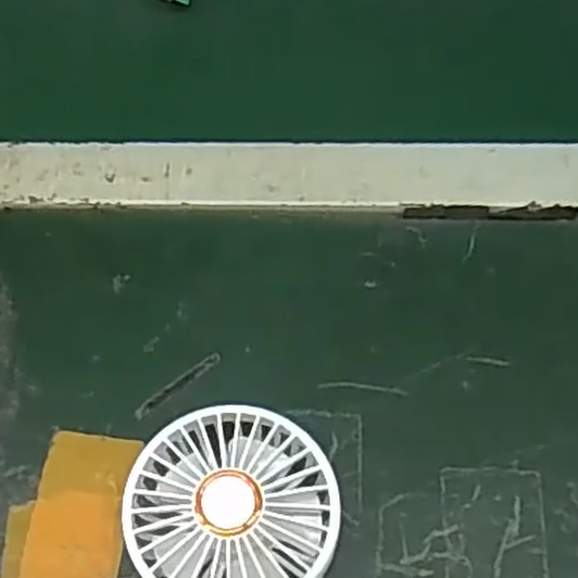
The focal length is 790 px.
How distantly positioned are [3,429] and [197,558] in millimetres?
126

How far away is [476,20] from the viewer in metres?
0.52

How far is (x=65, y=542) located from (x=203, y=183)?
20.2cm

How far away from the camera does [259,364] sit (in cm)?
39.4

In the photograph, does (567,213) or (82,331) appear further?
(567,213)

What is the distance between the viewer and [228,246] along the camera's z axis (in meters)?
0.42

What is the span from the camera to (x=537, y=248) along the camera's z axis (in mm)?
431

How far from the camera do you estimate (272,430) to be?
33.1cm

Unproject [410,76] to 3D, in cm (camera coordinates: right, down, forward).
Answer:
(7.5, -13.3, 52.2)

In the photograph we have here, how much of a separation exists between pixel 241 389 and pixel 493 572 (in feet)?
0.46

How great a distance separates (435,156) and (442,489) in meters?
0.18

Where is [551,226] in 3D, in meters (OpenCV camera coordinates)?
(0.136, -0.031, 0.438)

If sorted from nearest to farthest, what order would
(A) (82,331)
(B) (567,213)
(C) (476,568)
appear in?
1. (C) (476,568)
2. (A) (82,331)
3. (B) (567,213)

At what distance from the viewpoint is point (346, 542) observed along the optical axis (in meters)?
0.35

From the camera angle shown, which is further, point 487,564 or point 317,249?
point 317,249

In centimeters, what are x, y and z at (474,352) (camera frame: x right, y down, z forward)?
(9.1, 3.3, 40.4)

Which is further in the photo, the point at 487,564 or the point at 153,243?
the point at 153,243

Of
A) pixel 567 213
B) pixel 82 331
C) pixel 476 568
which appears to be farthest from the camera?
pixel 567 213

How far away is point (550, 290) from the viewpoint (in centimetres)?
42.0

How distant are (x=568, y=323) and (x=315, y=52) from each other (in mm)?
234

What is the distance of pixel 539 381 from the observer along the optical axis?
39.7cm

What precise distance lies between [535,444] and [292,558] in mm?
141

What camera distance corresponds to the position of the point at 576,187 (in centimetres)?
44.3
